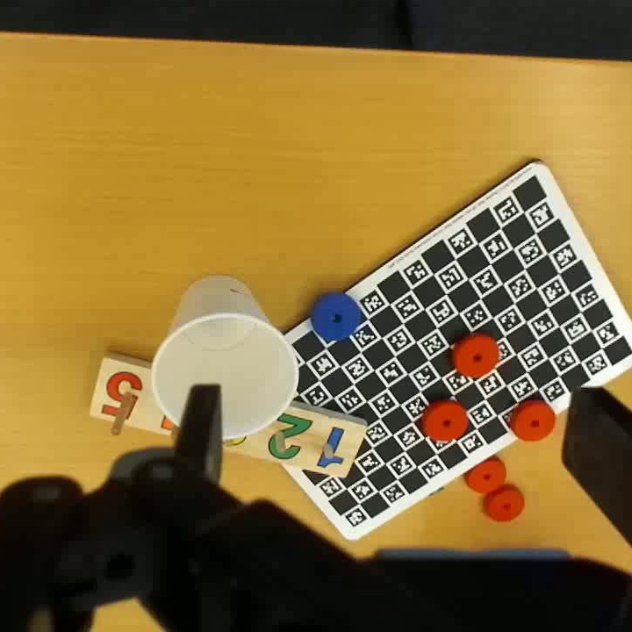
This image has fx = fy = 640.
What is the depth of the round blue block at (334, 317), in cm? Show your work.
Real size ~ 3.8 cm
Edge pixels: (321, 337), (349, 296)
Size in the image = sqrt((349 - 321)**2 + (337 - 296)**2) = 50 px
Depth = focal length * real size / size in the image = 640 * 3.8 / 50 = 48.6 cm
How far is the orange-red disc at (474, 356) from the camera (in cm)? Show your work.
Real size ~ 3.7 cm
Edge pixels: (454, 366), (497, 345)
Size in the image = sqrt((497 - 454)**2 + (366 - 345)**2) = 48 px
Depth = focal length * real size / size in the image = 640 * 3.7 / 48 = 49.3 cm
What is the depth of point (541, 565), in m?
0.094
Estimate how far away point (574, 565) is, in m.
0.094
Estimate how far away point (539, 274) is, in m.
0.498
